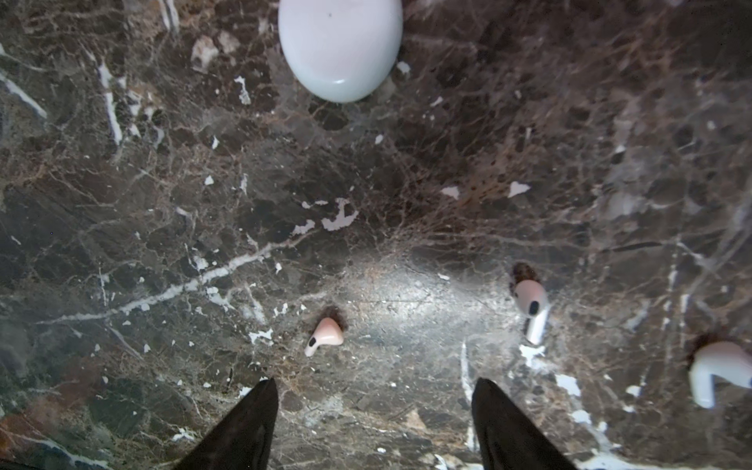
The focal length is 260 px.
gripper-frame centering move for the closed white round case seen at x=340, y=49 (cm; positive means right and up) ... [-1.1, 10.4]
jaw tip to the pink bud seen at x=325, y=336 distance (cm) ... 5.9
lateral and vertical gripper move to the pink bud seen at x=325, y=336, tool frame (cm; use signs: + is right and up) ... [-2.5, -2.2]
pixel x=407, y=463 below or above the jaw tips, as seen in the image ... below
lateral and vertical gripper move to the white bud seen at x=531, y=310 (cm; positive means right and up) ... [7.0, 1.2]
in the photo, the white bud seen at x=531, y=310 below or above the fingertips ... above
